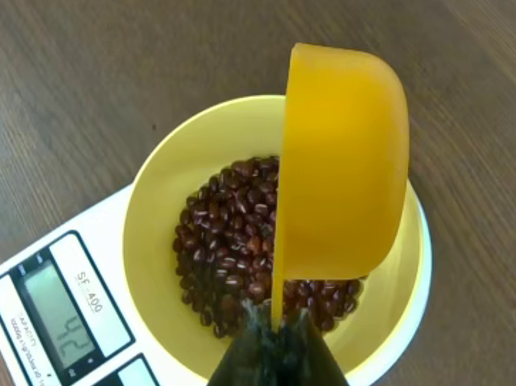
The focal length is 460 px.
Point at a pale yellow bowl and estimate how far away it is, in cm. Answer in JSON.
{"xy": [233, 132], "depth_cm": 21.4}
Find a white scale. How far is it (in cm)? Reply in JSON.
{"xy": [91, 368], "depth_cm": 22.4}
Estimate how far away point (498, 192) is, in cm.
28.0
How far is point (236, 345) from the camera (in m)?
0.074
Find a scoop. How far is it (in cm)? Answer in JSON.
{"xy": [343, 163], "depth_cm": 10.6}
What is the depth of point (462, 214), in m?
0.274
